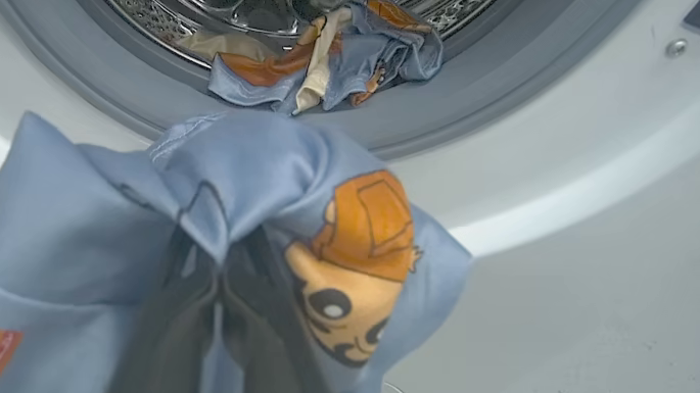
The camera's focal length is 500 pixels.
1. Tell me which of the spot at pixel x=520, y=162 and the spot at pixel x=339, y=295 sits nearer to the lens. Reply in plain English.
Between the spot at pixel x=520, y=162 and the spot at pixel x=339, y=295, the one more in the foreground is the spot at pixel x=339, y=295.
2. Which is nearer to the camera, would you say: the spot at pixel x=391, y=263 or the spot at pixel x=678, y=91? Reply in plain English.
Of the spot at pixel x=391, y=263 and the spot at pixel x=678, y=91, the camera is closer to the spot at pixel x=391, y=263.
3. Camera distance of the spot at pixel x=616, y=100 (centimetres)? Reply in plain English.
From the look of it, the spot at pixel x=616, y=100 is 28.8 cm from the camera.
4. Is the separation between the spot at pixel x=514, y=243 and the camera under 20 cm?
No.
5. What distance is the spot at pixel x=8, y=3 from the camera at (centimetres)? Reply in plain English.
From the look of it, the spot at pixel x=8, y=3 is 22.2 cm from the camera.
